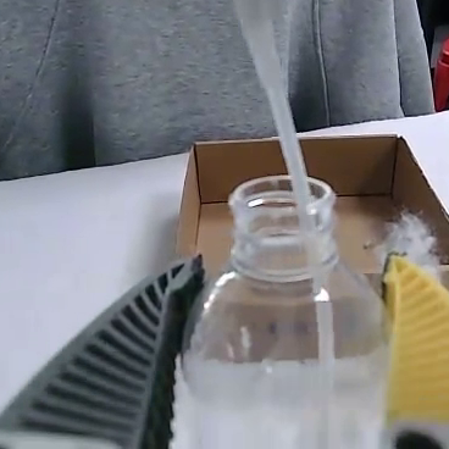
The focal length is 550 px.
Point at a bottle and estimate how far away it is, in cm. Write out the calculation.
Pixel: (258, 393)
Opposite edges: (193, 312), (384, 312)
Apparent span = 384 − 193 = 191 px
Actual span ≈ 4.0 cm
Distance from the camera = focal length × actual span ÷ apparent span = 550 × 4.0 ÷ 191 = 11.5 cm
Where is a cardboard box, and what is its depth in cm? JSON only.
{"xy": [375, 175], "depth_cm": 44.7}
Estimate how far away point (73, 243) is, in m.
0.399
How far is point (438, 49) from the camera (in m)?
1.984
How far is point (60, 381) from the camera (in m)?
0.088
